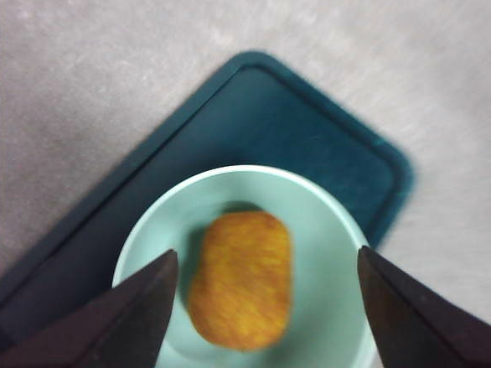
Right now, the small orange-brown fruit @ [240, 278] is 72 mm from the gripper tips.
